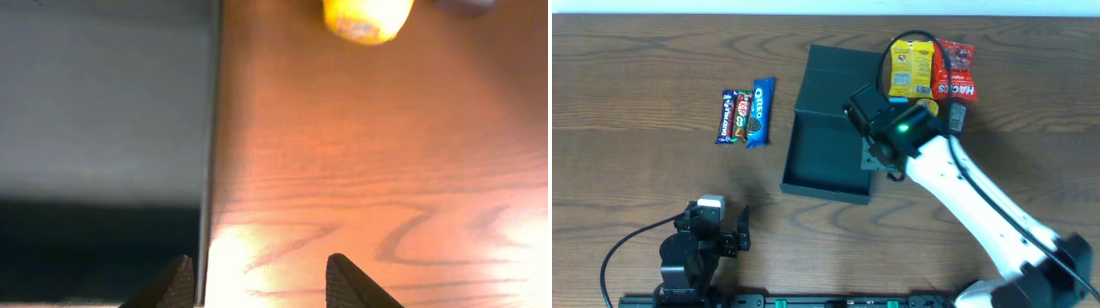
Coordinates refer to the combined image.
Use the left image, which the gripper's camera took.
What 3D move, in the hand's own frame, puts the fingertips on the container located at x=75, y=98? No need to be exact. Travel 14 centimetres left, 2 centimetres up and 16 centimetres forward.
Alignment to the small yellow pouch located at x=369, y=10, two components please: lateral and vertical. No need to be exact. Move 7 centimetres right and 8 centimetres up to align with the small yellow pouch located at x=369, y=10.
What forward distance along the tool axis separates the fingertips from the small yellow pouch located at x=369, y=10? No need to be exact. I'd say 15 centimetres.
